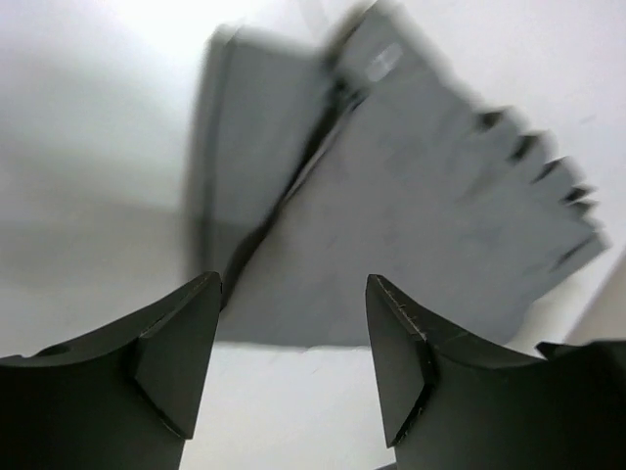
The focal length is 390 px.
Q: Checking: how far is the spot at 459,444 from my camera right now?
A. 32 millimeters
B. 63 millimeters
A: B. 63 millimeters
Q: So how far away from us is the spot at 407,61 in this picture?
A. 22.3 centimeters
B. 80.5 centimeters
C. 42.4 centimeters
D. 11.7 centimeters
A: A. 22.3 centimeters
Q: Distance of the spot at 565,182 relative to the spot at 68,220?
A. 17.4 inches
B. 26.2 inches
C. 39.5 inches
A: A. 17.4 inches
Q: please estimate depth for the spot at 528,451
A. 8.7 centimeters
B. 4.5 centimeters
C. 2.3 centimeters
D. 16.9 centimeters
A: B. 4.5 centimeters
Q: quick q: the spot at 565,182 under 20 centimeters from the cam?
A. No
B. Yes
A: A. No
